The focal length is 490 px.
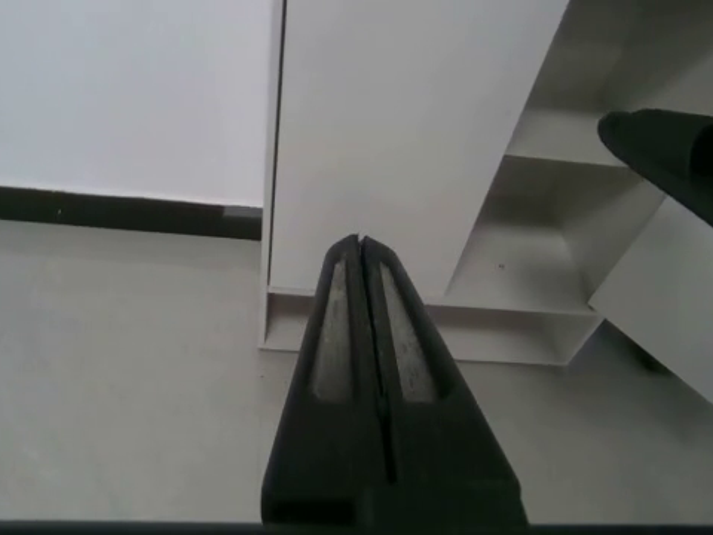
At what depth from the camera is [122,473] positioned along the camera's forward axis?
637mm

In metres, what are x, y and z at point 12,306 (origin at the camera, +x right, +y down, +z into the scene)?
(-0.590, 0.067, 0.786)

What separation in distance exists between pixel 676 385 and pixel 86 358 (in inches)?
41.58

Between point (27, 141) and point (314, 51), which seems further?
point (27, 141)

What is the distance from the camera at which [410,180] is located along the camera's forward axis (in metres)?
0.609

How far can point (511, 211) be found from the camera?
0.951 meters

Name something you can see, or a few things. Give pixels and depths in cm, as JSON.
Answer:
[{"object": "cabinet", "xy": [397, 134], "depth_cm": 56.5}]

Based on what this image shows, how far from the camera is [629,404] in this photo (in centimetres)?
90.1

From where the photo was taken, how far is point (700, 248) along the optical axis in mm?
661

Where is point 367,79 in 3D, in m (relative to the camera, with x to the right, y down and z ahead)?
(0.010, -0.199, 0.518)

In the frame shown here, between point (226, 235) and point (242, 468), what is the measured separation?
0.479m

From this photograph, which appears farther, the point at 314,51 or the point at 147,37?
the point at 147,37

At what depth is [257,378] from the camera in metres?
0.788

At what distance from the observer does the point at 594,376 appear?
0.933 m

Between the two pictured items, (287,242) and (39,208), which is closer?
(287,242)

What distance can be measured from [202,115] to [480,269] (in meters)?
0.544

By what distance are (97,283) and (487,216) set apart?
731 millimetres

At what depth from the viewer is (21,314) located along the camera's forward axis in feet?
2.553
